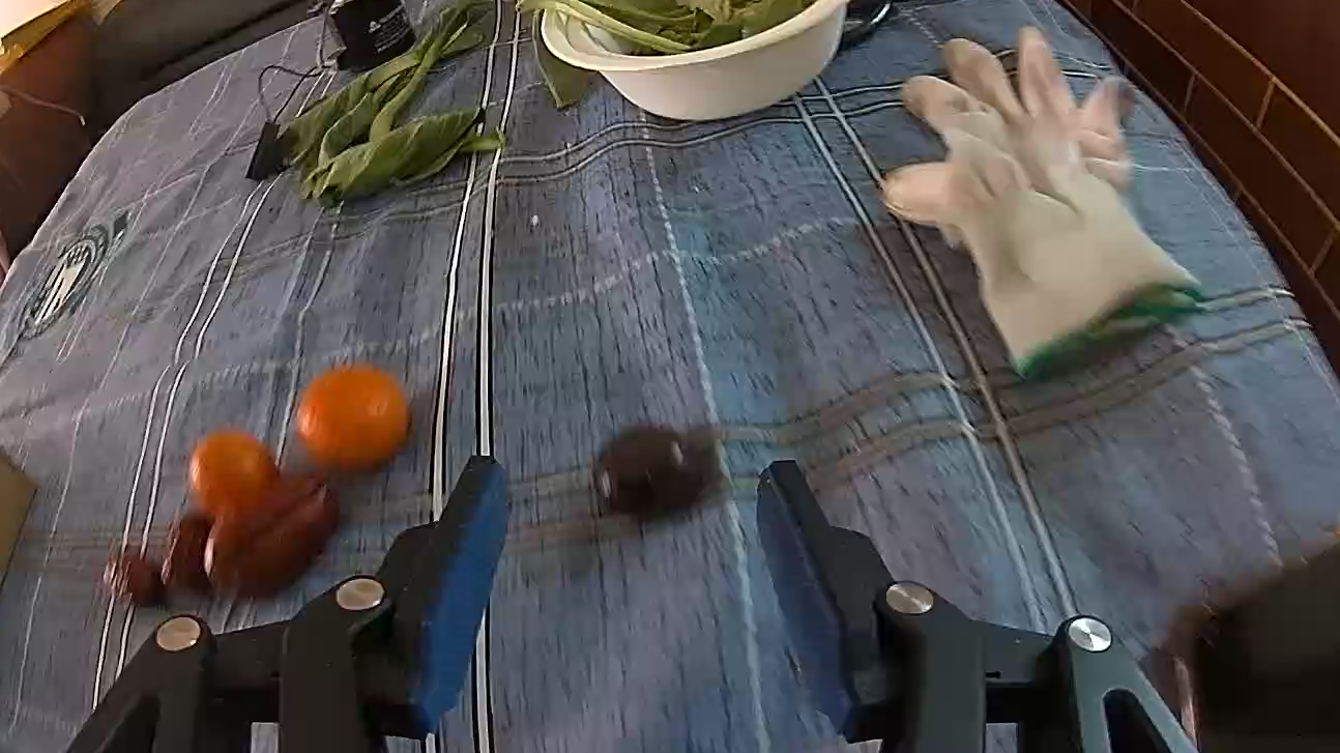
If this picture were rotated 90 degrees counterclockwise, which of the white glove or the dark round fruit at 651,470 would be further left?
the white glove

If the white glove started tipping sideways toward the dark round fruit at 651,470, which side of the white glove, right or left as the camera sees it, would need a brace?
left

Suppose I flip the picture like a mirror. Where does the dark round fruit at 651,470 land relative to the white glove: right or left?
right

